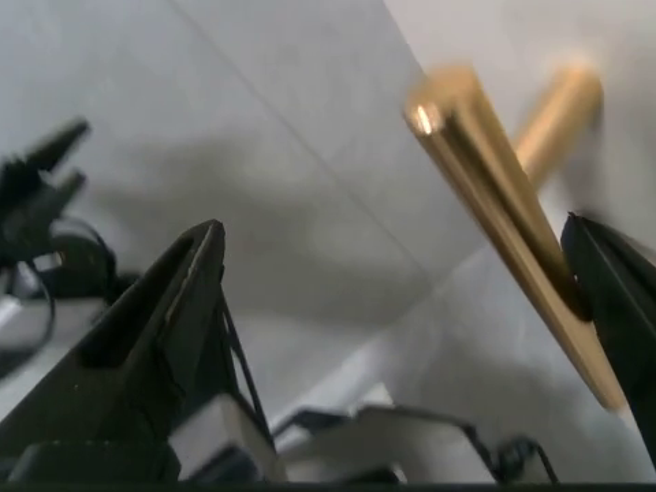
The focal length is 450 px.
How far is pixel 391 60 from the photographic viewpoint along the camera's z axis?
1.726ft

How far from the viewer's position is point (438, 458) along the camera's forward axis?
0.526 metres

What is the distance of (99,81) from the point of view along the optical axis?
0.483 m

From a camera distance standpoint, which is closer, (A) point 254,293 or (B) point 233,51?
(B) point 233,51

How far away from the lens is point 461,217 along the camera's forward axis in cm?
81.4

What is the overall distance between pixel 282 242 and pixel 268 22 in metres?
0.321

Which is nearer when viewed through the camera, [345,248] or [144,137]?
[144,137]

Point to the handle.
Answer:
[507,205]

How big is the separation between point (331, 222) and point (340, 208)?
0.102 feet

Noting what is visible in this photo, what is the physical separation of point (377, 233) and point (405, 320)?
28.7 cm

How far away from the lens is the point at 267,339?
2.825 feet

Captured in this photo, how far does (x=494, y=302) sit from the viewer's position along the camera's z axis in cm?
82.6

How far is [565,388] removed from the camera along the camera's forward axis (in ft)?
2.213

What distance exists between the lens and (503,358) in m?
0.763

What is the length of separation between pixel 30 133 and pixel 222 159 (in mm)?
199

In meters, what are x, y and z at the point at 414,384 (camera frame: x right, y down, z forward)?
(0.169, 0.268, 0.852)

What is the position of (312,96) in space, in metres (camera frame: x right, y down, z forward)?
(-0.017, -0.179, 0.537)

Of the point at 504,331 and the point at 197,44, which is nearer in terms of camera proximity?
the point at 197,44
